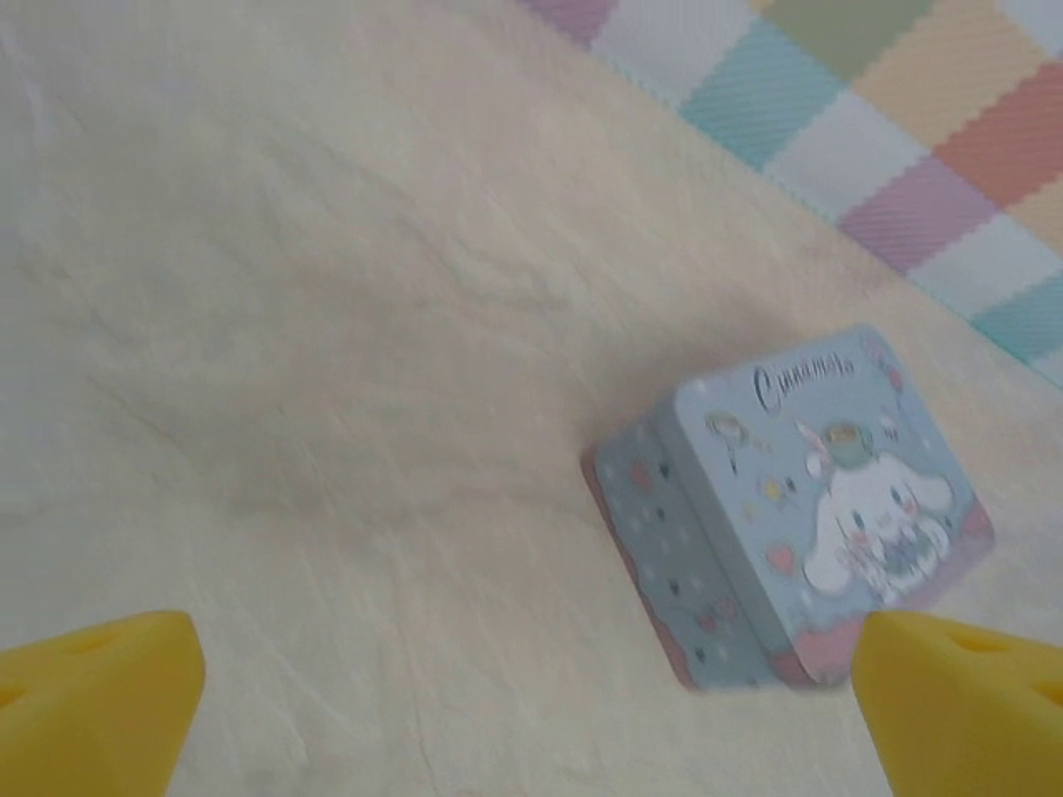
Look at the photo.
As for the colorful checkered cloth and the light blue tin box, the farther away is the colorful checkered cloth.
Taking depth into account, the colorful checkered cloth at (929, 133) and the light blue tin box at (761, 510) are 399 mm apart.
